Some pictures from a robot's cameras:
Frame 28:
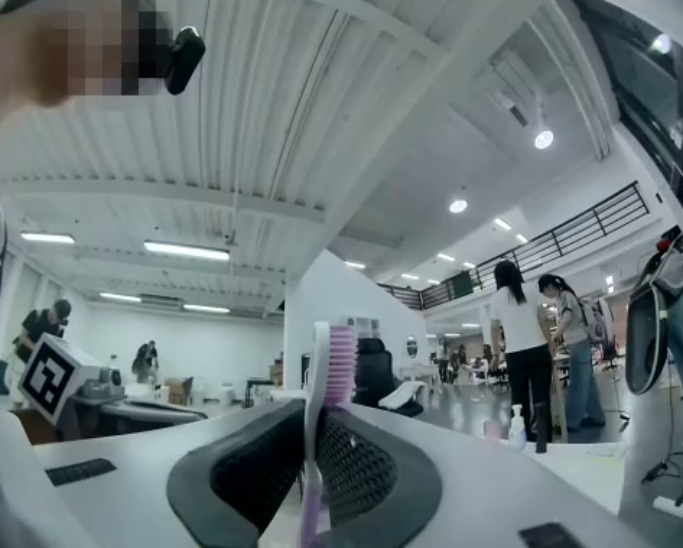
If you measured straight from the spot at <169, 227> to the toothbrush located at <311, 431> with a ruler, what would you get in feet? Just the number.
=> 10.9
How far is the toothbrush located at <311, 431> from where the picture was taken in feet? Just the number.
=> 0.3
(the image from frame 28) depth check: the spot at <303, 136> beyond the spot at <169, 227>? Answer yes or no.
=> no
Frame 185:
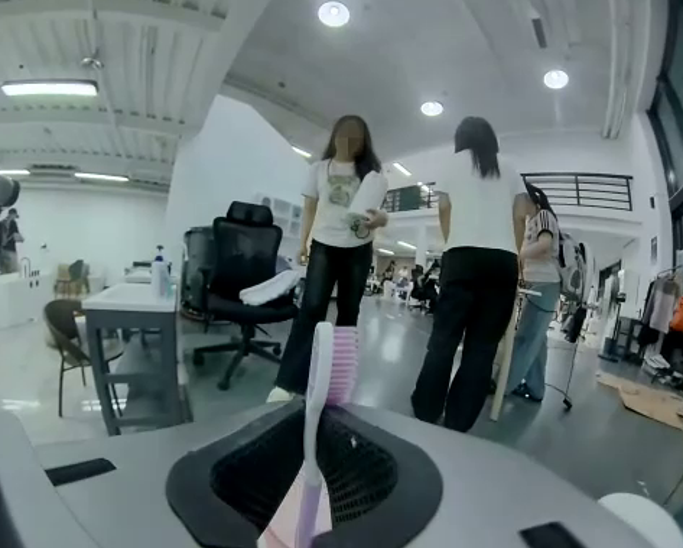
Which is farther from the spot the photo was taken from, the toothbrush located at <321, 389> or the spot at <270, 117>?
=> spot at <270, 117>
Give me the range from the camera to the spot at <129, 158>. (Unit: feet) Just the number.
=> 9.2
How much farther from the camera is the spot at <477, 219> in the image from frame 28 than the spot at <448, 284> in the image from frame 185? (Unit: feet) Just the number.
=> 18.5
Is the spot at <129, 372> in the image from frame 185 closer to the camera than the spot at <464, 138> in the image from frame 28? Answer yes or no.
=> yes
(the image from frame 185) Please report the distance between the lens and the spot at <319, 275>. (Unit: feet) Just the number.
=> 3.7
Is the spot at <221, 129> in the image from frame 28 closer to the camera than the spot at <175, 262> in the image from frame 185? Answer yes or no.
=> yes
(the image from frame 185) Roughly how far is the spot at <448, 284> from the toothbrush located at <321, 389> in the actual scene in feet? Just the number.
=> 3.3
